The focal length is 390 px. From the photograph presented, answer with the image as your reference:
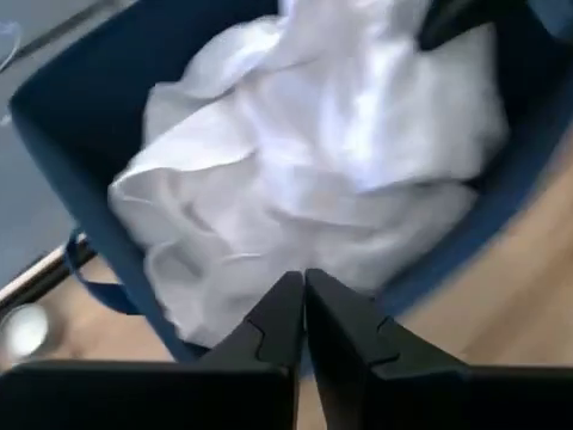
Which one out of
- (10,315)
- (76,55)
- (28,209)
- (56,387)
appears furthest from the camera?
(28,209)

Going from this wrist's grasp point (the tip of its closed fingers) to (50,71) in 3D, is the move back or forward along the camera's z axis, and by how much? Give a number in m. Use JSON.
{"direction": "forward", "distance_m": 0.177}

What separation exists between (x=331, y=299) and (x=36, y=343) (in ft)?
1.50

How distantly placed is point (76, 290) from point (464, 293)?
484 mm

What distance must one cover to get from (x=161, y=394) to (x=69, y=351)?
49.6 cm

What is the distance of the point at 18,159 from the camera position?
146.2 centimetres

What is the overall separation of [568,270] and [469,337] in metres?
0.16

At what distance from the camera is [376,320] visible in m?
0.07

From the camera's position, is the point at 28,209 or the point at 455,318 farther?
the point at 28,209

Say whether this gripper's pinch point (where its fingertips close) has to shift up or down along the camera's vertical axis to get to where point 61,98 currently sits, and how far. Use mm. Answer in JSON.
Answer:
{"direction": "up", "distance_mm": 115}

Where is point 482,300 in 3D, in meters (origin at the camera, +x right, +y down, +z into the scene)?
(0.239, 0.104, 0.483)

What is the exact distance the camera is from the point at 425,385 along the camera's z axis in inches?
1.51

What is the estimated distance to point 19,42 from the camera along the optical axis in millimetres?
1686

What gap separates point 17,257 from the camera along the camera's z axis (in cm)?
131.4

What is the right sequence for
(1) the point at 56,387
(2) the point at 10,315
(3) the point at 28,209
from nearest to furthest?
1. (1) the point at 56,387
2. (2) the point at 10,315
3. (3) the point at 28,209

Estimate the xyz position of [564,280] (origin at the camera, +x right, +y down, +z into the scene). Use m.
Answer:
(0.341, 0.080, 0.492)

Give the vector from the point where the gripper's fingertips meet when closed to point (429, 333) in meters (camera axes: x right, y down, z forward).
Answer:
(0.166, 0.122, 0.359)

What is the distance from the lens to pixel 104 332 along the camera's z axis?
0.45 m

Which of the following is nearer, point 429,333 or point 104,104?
point 104,104

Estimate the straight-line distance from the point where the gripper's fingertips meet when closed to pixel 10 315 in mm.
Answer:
467

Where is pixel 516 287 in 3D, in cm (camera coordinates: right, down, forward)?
(28.2, 8.9, 48.9)

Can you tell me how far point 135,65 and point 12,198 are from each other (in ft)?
4.60

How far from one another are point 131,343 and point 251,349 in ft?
1.46

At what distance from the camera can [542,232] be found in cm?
51.6

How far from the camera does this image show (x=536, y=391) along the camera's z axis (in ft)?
0.12

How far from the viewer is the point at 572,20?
0.633 ft

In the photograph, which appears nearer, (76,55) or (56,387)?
(56,387)
